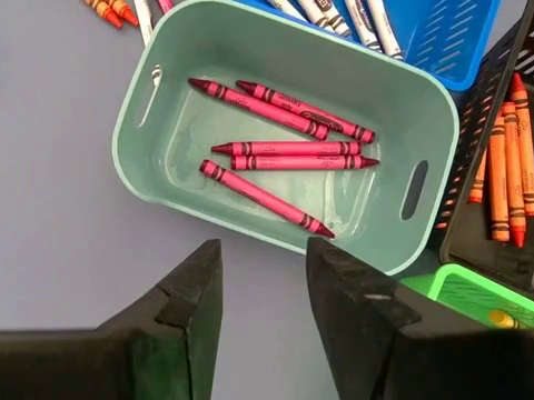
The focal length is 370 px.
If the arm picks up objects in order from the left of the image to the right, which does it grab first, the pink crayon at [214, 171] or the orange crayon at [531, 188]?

The pink crayon

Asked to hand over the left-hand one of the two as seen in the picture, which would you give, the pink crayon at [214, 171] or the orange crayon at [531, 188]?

The pink crayon

